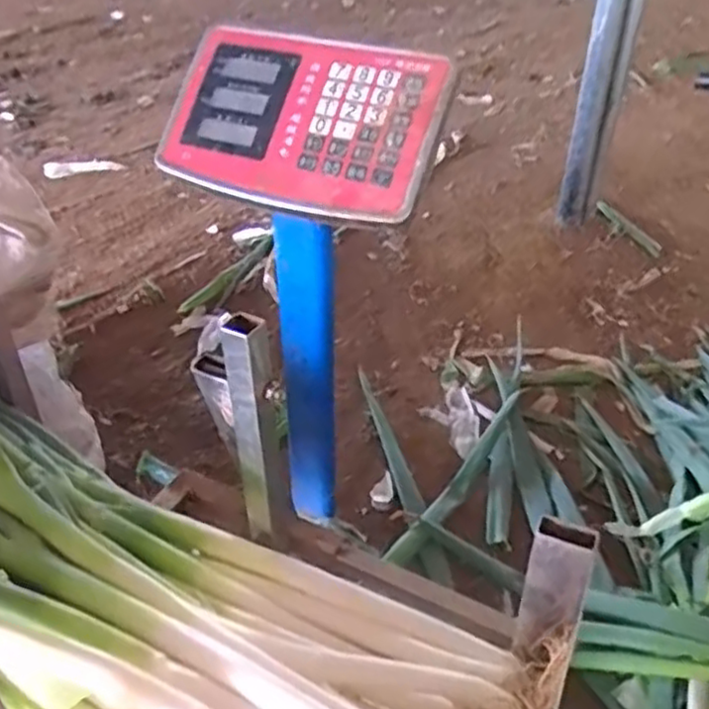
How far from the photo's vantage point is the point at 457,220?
1.93 meters

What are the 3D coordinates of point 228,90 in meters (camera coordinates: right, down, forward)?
(-0.113, -0.236, 0.632)

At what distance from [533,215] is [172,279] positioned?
0.96 metres

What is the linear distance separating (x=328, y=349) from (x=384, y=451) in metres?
0.47

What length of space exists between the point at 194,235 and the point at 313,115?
1.30 meters

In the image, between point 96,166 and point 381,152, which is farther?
point 96,166

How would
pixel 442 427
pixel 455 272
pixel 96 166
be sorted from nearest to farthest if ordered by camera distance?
pixel 442 427 → pixel 455 272 → pixel 96 166

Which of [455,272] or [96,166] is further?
[96,166]

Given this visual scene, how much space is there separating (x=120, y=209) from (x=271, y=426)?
1638mm

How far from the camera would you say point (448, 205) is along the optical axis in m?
2.00

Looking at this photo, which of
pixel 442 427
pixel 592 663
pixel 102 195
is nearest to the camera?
pixel 592 663

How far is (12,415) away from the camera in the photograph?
2.472 feet

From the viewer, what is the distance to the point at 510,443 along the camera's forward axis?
118.8cm

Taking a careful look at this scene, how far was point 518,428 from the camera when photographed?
3.995 feet

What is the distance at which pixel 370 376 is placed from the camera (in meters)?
1.38

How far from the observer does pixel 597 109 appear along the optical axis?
1.67m

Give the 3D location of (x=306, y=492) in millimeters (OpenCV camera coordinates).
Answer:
(-58, 168, 856)

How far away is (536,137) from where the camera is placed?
8.332 ft

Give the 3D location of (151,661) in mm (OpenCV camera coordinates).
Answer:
(-137, 209, 478)

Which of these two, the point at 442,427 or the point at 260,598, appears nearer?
the point at 260,598

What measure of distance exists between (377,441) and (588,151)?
974mm

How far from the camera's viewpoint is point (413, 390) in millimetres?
1354

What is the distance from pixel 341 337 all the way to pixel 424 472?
0.43 metres
